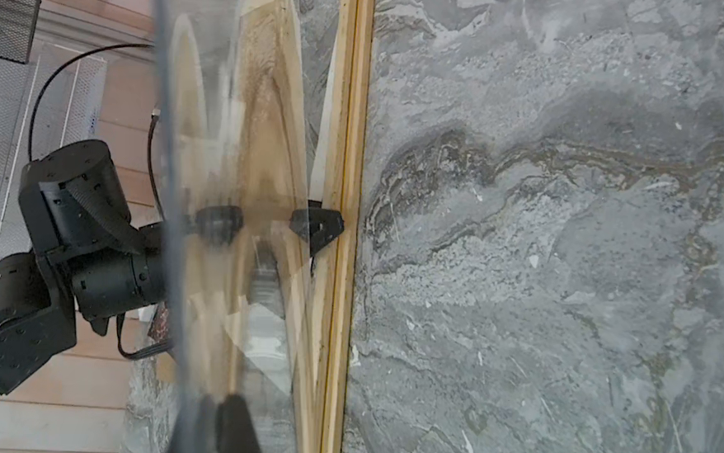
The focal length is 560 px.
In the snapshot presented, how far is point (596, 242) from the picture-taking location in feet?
0.969

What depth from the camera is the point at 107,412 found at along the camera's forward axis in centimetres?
91.9

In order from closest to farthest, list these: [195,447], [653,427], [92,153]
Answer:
1. [195,447]
2. [653,427]
3. [92,153]

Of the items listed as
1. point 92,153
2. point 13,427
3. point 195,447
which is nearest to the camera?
point 195,447

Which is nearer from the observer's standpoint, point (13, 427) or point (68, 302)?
point (68, 302)

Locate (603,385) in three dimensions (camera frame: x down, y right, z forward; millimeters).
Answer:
(59, 95, 289)

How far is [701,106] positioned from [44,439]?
949 millimetres

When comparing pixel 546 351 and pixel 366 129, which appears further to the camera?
pixel 366 129

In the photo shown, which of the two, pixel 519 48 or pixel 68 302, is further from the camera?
pixel 68 302

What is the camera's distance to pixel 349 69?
462 mm

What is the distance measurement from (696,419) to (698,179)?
3.31 inches

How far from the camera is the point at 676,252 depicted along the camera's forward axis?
10.62 inches

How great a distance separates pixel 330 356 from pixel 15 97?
2.039ft

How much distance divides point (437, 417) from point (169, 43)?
0.326 m

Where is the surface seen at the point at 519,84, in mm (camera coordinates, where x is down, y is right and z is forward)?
(-76, 83, 335)

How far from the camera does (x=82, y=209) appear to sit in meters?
0.347

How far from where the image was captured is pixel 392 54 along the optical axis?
426 mm

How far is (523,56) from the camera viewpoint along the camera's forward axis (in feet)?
1.094

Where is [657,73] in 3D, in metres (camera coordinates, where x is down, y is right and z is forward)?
(-0.066, 0.124, 0.279)

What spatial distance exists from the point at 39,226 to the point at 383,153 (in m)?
0.251

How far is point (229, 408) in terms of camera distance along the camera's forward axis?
3.62 inches

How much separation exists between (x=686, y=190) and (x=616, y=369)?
0.076 m

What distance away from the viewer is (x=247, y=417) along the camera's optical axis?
9.3cm
